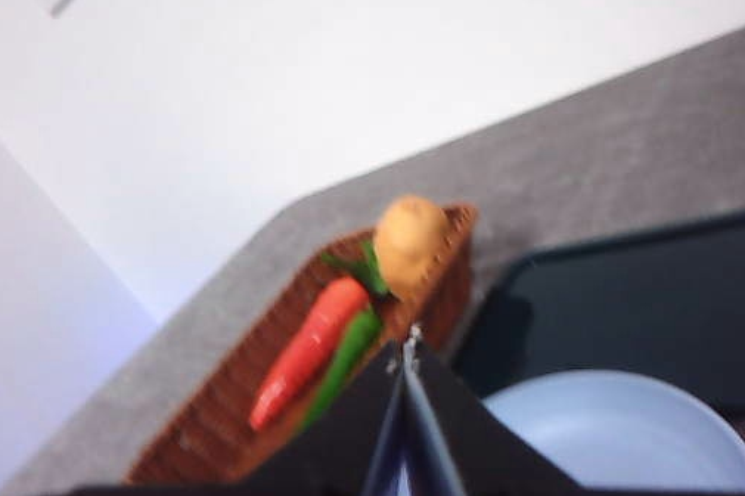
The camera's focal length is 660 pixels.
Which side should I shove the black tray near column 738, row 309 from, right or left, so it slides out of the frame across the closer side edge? Left.
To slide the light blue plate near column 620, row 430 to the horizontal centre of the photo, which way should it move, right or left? Left.
